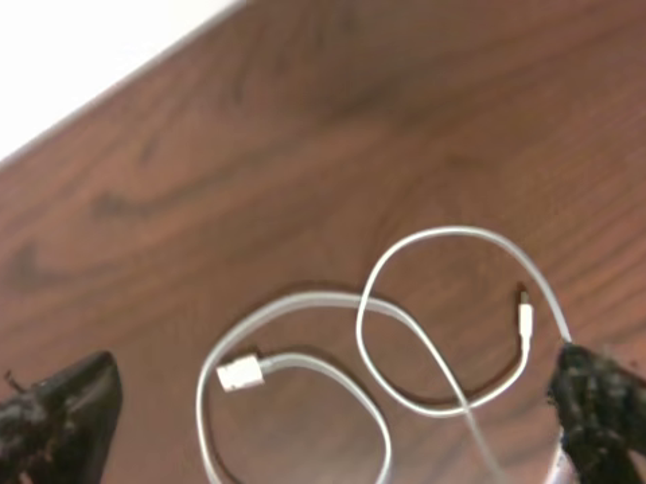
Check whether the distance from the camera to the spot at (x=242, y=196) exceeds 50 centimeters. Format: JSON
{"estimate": false}
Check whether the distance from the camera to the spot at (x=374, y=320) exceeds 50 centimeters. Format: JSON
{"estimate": false}
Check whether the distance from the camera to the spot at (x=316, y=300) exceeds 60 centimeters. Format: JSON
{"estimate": false}
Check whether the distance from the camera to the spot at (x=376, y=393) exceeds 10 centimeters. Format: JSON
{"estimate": true}
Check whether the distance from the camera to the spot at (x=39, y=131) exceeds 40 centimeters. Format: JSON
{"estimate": false}
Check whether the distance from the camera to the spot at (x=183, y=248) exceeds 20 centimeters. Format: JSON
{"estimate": true}
